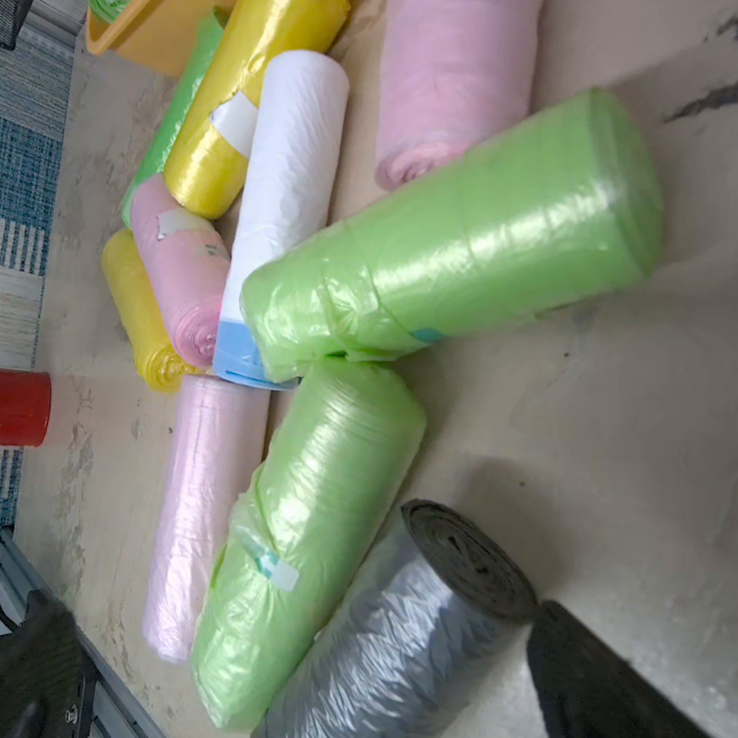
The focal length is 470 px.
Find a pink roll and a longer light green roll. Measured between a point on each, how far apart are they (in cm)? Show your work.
Pink roll: pixel (463, 1), depth ~ 14.7 cm
Longer light green roll: pixel (527, 230), depth ~ 12.1 cm
Gap in the image plane ~ 7.4 cm
Depth gap = 14.7 - 12.1 = 2.6 cm
Total distance = sqrt(gap in the image plane**2 + depth gap**2) = sqrt(7.4**2 + 2.6**2) = 7.8 cm
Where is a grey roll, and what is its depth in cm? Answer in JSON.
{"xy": [435, 608], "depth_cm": 13.4}
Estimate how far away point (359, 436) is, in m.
0.162
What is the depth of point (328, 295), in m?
0.167
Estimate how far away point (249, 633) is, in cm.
18.4
